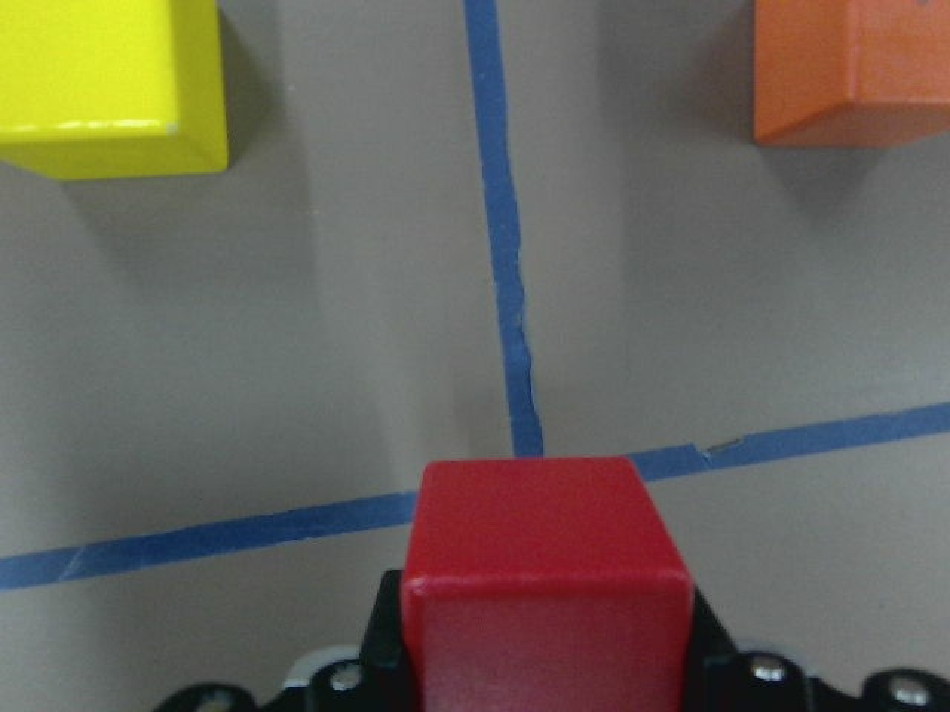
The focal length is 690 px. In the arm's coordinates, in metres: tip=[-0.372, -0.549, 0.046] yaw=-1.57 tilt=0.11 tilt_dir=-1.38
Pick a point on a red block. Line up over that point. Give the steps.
Red block: pixel (549, 585)
Going straight down, the gripper lands at: (532, 604)
Offset right in the picture: about -0.004 m
Offset up in the picture: about 0.022 m
Picture right, in the arm's axes = (cos(yaw), sin(yaw)) = (cos(-1.57), sin(-1.57)) = (0.001, -1.000)
Picture up, in the arm's axes = (-sin(yaw), cos(yaw)) = (1.000, 0.001)
Move = offset right * picture right + offset up * picture up = -0.004 * (0.001, -1.000) + 0.022 * (1.000, 0.001) = (0.022, 0.004) m
Target = tip + move = (-0.372, -0.549) + (0.022, 0.004) = (-0.350, -0.545) m
Distance to move = sqrt(0.022^2 + 0.004^2) = 0.022 m
Lined up to begin with (within 0.02 m)? 0.022 >= 0.02, so no
